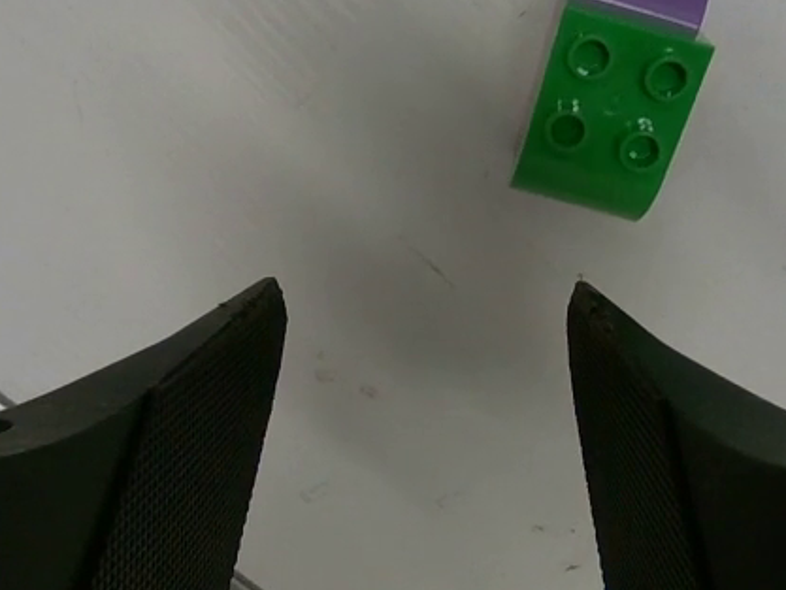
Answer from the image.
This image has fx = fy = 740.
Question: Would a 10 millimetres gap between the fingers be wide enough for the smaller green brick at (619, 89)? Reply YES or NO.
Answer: NO

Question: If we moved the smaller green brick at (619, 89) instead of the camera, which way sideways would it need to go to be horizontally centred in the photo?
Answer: left

